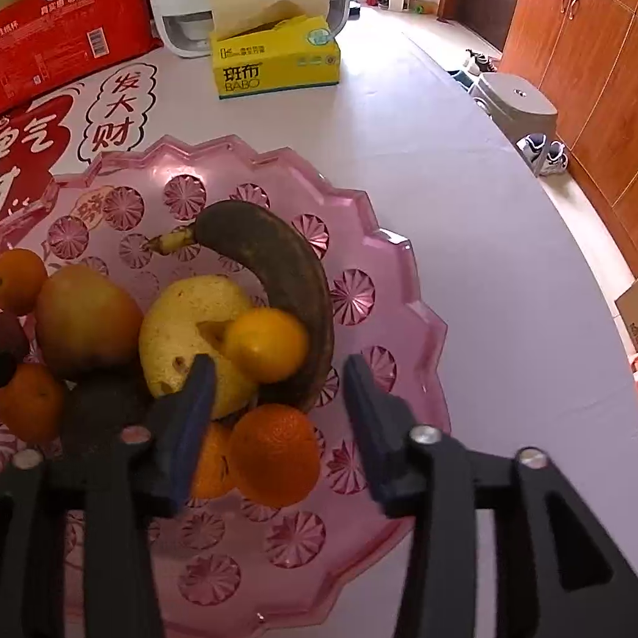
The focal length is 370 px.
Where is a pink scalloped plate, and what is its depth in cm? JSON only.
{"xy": [238, 569], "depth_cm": 12.0}
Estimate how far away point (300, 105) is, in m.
0.356
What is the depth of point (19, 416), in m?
0.146
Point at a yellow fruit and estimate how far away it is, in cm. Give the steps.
Location: (265, 340)
Opposite edges: (239, 316), (297, 371)
Size in the image = √((297 − 239)² + (371 − 316)²) = 80 px
Real size ≈ 3.5 cm
Distance from the camera = focal length × real size / size in the image = 370 × 3.5 / 80 = 16.2 cm
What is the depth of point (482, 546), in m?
0.148
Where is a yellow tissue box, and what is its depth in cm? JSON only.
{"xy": [295, 54], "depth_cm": 33.3}
